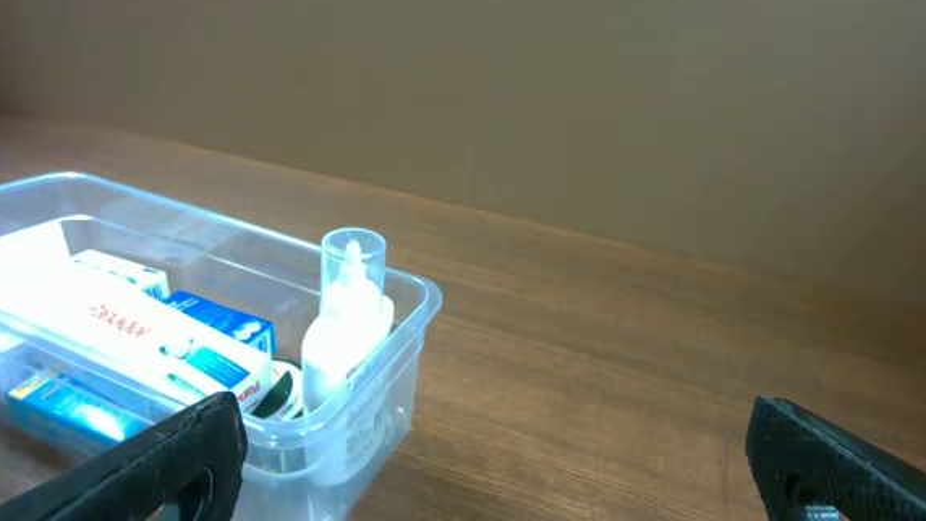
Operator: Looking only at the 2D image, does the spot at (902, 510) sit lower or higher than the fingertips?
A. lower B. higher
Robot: A. lower
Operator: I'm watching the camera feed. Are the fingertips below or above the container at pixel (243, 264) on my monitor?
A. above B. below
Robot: B. below
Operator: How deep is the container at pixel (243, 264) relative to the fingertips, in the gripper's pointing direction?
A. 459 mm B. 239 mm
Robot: B. 239 mm
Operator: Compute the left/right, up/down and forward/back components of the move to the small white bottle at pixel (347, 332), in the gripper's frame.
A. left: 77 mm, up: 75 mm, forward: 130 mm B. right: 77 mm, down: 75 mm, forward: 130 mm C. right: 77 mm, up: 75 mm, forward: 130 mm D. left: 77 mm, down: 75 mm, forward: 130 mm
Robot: D. left: 77 mm, down: 75 mm, forward: 130 mm
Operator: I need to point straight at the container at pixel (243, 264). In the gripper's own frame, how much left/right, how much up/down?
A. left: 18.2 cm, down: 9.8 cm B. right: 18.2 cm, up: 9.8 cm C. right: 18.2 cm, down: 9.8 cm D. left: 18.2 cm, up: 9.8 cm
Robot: A. left: 18.2 cm, down: 9.8 cm
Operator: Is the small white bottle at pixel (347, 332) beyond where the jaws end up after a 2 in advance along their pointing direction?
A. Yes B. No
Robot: A. Yes
